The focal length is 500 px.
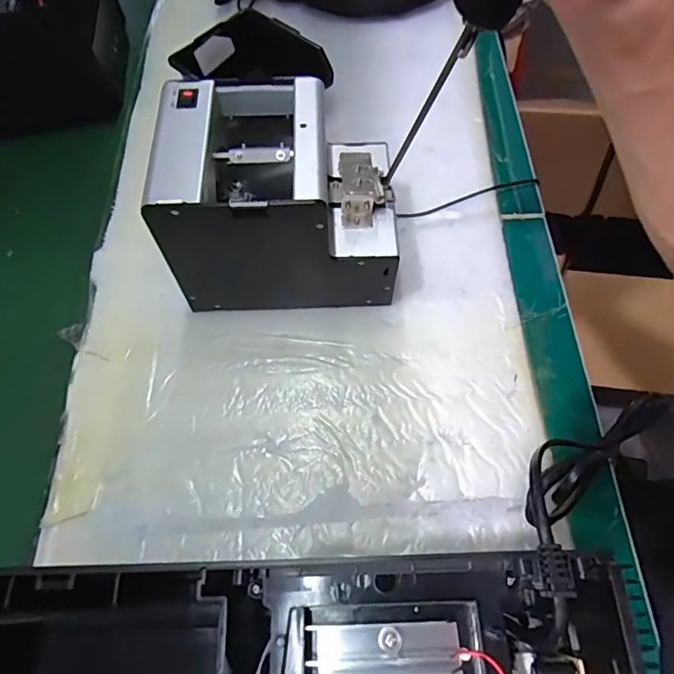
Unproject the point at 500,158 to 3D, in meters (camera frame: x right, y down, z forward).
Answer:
(0.179, -0.195, 0.541)

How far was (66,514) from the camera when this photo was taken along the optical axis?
369 millimetres

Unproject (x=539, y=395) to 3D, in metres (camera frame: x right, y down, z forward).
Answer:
(0.169, 0.049, 0.413)

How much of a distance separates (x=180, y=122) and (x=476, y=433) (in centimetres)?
32.6

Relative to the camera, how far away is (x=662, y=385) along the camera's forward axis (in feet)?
2.74

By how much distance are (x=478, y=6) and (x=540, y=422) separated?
29.3cm

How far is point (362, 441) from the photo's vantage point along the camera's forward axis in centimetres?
39.3

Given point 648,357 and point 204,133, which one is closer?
point 204,133

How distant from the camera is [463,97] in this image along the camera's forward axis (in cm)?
55.4

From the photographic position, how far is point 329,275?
406 millimetres

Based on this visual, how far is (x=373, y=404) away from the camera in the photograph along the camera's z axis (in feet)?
1.33

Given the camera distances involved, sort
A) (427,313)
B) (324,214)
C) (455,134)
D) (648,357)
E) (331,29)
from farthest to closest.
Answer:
(648,357), (331,29), (455,134), (427,313), (324,214)

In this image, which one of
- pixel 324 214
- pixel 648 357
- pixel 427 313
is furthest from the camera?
pixel 648 357

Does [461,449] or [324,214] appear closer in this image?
[324,214]

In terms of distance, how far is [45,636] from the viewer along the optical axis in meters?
0.31

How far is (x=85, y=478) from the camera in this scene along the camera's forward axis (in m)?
0.38

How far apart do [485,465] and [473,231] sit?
0.23 metres

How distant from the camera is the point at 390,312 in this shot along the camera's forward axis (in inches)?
17.54

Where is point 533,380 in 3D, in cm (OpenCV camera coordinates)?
(16.6, 3.6, 41.7)

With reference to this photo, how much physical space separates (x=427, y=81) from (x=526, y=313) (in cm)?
30.6

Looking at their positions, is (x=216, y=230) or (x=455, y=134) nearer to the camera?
(x=216, y=230)

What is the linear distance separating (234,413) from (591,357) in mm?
678

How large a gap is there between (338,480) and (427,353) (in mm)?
132
